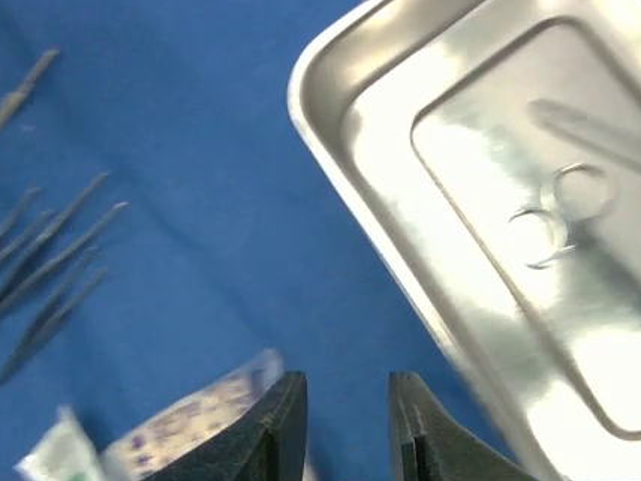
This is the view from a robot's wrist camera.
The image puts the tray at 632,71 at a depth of 25.0 centimetres.
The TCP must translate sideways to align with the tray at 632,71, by 12.0 centimetres to the right.
